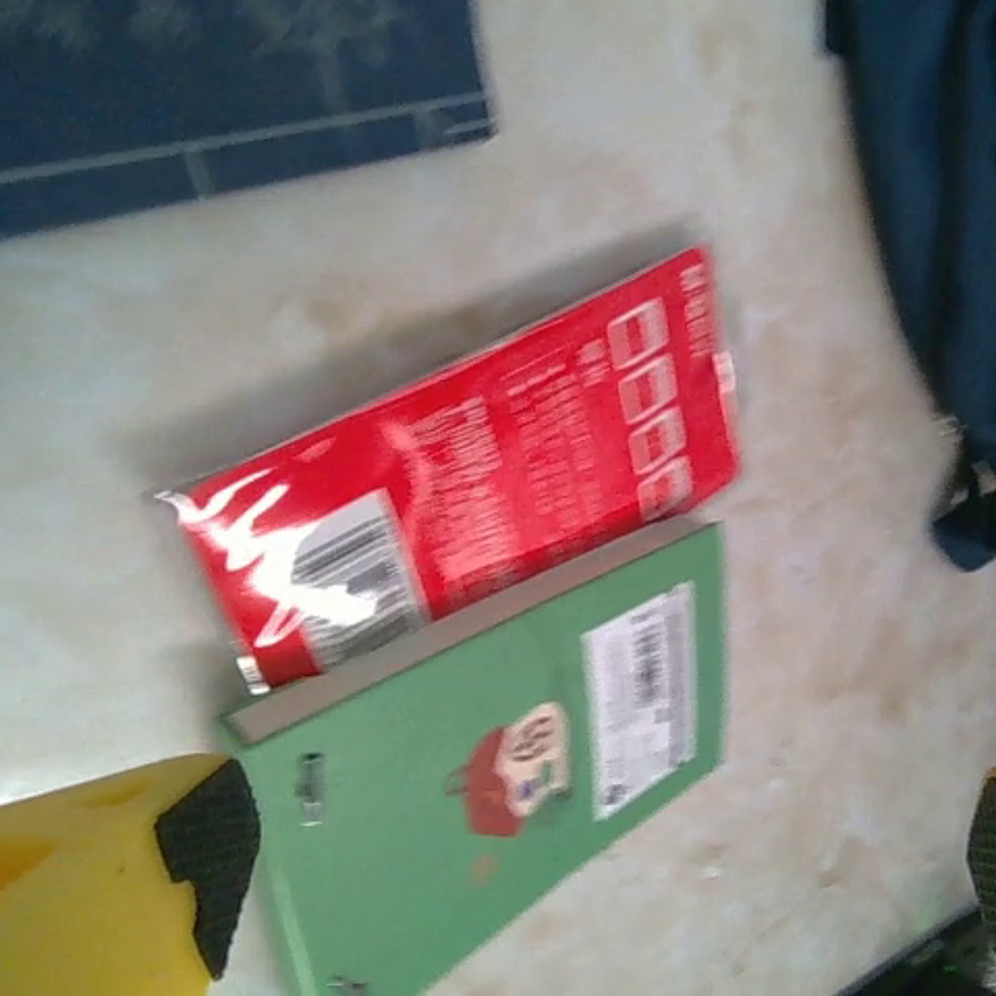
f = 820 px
(1) left or right of the jaws: the glossy red packet at (474, 478)
Solution: Left.
(2) Identify whether the green book at (474, 789) is left or right of the gripper in the image.
Solution: Left.
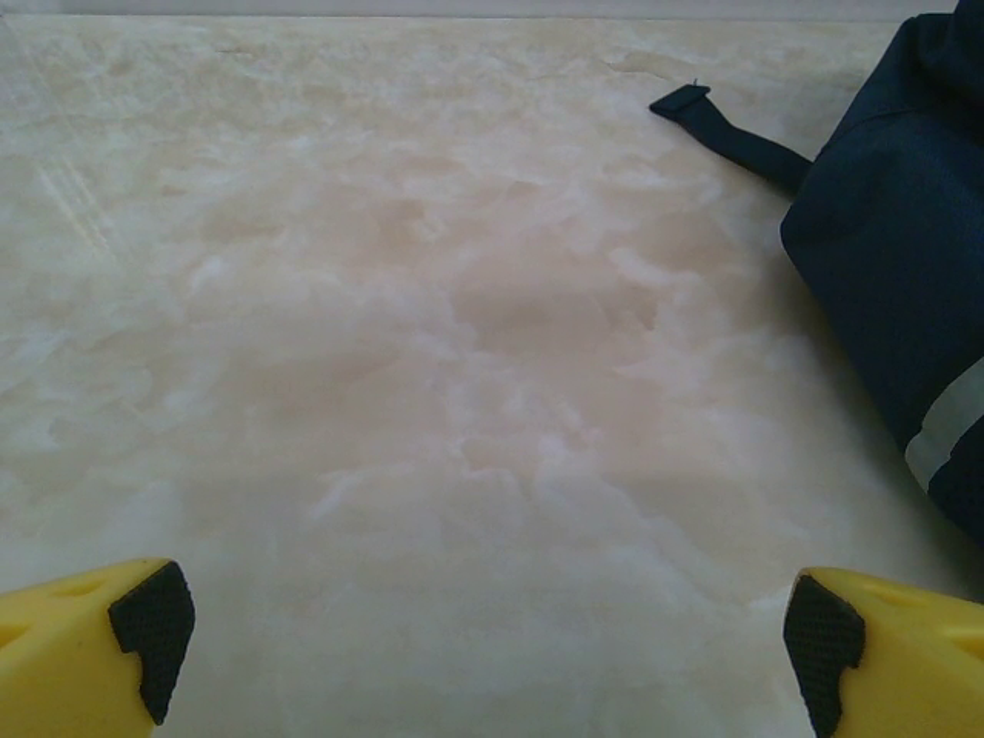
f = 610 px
(3) left or right of the jaws: the dark strap at (738, 139)
Solution: Right.
